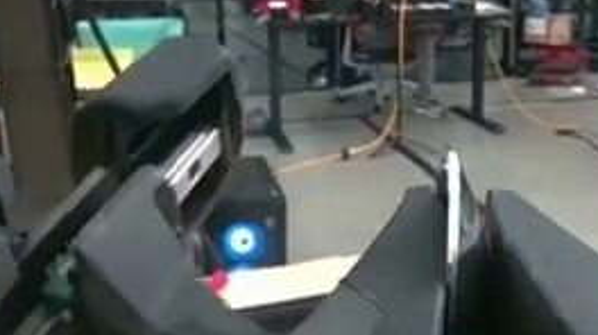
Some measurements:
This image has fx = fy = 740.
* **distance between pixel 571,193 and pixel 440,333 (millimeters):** 3595
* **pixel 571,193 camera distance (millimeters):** 3415
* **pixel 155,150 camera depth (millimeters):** 213
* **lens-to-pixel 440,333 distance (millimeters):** 66
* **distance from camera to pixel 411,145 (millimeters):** 4250
